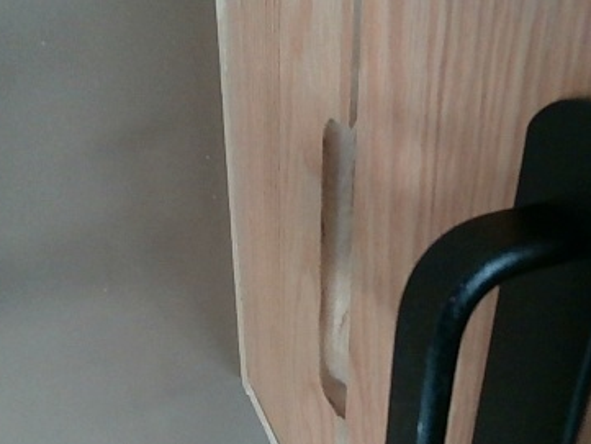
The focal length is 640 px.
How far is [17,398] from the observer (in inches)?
15.07

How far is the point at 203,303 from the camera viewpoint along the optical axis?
403 millimetres

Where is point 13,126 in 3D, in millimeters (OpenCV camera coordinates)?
(-139, -46, 326)

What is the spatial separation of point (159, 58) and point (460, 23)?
22.4cm

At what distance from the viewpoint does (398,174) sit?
7.12 inches

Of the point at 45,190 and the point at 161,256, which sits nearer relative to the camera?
the point at 45,190

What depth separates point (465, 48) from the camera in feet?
0.47

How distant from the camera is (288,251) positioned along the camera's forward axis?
11.31 inches

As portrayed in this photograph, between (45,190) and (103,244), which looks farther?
(103,244)

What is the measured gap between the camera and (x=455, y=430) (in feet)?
0.54

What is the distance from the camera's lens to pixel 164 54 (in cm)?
33.8

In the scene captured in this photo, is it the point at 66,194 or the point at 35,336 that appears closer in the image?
the point at 66,194

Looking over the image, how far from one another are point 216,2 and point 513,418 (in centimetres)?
26.8

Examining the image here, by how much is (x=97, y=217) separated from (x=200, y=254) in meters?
0.07

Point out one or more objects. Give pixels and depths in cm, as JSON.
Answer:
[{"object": "black handle", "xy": [511, 382], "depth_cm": 13.6}]

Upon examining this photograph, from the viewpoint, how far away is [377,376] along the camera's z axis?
0.700ft

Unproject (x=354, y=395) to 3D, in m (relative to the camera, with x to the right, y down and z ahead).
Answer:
(0.023, 0.067, 0.238)

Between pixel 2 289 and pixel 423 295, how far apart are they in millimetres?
305
